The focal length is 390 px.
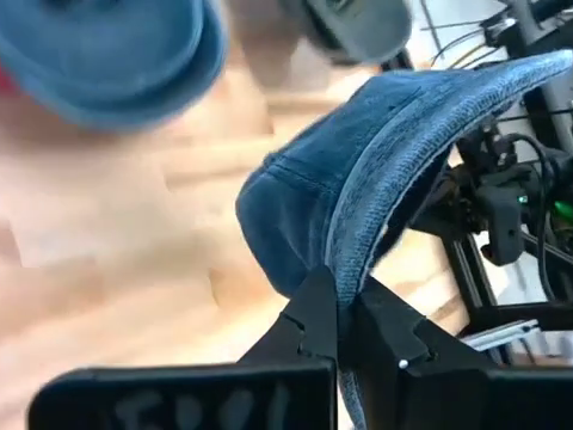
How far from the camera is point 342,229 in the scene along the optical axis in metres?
0.096

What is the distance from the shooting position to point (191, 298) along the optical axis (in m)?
0.371

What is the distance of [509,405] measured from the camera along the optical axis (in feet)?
0.117

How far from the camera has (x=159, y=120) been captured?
0.967 feet

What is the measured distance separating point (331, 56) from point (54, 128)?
27.6 centimetres

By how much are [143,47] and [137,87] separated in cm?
3.8

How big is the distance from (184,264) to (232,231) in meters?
0.063

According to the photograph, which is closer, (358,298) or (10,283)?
(358,298)

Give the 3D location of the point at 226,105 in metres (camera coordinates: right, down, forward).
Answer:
(-0.068, -0.125, 0.449)

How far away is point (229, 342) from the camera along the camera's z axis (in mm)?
381

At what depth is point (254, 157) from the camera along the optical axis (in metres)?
0.456

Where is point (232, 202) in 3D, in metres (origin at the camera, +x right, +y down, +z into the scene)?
(-0.058, -0.013, 0.422)

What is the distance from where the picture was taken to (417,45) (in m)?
0.763

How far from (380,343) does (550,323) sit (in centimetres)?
59.7

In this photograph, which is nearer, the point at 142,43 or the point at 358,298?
the point at 358,298

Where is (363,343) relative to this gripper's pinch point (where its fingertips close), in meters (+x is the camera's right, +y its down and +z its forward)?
(0.000, 0.008, -0.027)

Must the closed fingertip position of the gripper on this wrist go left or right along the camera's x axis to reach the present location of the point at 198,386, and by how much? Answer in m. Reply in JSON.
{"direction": "left", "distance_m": 0.025}

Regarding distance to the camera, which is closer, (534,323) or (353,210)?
(353,210)

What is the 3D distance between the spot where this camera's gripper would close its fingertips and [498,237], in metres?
0.255

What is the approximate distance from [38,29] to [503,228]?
0.375m

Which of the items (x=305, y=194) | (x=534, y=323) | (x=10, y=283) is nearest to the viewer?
(x=305, y=194)

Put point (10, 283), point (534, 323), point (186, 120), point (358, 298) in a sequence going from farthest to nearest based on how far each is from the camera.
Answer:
point (534, 323) → point (186, 120) → point (10, 283) → point (358, 298)

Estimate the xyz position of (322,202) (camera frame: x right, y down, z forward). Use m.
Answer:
(0.011, -0.004, 0.113)

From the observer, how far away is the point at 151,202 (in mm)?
370

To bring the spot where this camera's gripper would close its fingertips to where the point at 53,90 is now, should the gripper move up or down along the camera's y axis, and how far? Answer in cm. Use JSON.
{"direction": "up", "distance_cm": 10.0}

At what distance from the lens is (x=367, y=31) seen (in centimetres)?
45.1

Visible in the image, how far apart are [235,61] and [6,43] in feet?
0.882
